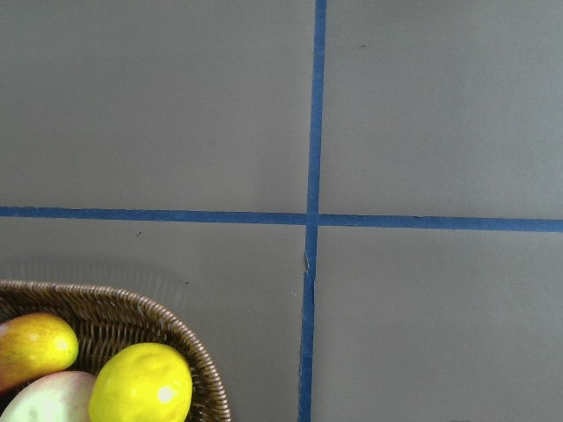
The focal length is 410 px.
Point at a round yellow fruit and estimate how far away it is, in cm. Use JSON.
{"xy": [143, 384], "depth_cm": 28.0}
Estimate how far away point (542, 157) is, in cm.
33.3
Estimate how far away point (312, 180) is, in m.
0.358
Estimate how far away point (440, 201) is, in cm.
34.0
